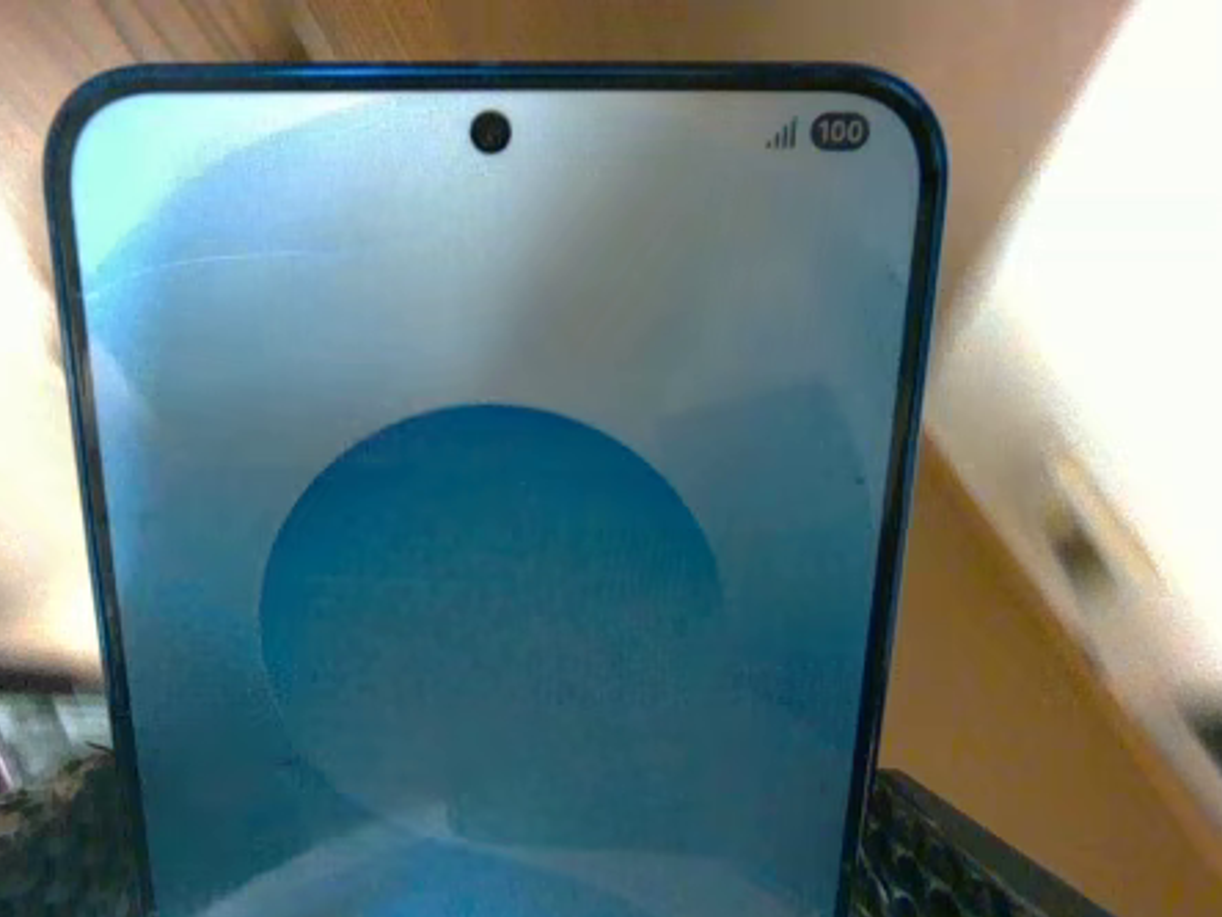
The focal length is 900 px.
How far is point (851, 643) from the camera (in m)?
0.084
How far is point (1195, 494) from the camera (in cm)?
59.7
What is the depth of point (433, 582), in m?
0.083
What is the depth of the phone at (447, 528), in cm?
8.3
